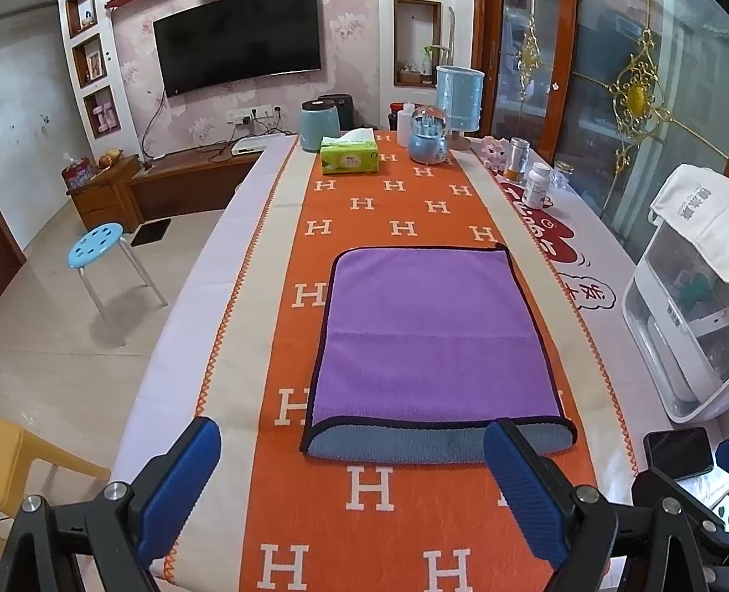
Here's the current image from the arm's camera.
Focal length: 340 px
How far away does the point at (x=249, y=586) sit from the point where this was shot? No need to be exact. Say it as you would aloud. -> Twenty-one centimetres
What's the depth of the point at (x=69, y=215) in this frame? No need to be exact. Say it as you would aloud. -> Two hundred forty-four centimetres
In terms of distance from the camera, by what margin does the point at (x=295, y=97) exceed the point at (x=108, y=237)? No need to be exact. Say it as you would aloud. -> Eighty-three centimetres
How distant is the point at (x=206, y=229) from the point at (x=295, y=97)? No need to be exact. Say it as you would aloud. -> One hundred eight centimetres
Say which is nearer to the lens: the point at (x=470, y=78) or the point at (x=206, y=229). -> The point at (x=470, y=78)
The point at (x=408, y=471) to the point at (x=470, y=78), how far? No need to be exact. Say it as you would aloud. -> Ninety-three centimetres
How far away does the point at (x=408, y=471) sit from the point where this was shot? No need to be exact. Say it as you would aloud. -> Thirty centimetres
